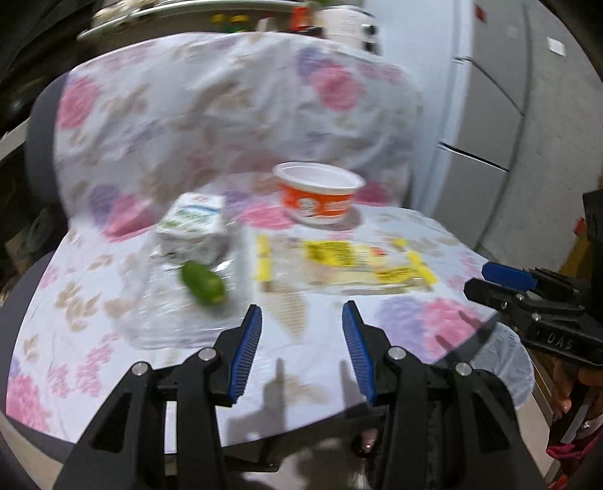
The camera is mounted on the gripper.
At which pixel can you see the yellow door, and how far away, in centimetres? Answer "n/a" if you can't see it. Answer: n/a
Is there a flowered cloth in this image? Answer: Yes
Any small green fruit in view? Answer: Yes
What's the depth of the small white carton in this frame? Use centimetres. Answer "n/a" if you can't see it. Answer: 25.5 centimeters
